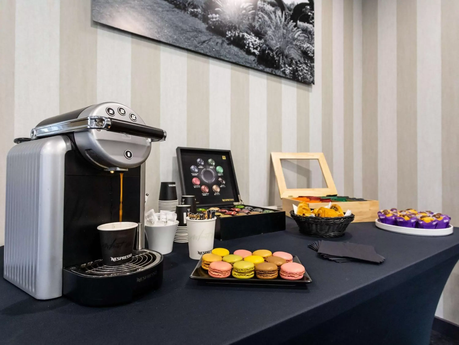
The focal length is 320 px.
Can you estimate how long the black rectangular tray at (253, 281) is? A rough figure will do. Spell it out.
Twenty-one centimetres.

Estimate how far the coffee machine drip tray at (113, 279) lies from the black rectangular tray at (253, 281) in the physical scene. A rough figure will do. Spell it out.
Twenty-three centimetres.

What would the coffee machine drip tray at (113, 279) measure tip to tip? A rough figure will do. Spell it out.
Sixteen centimetres.

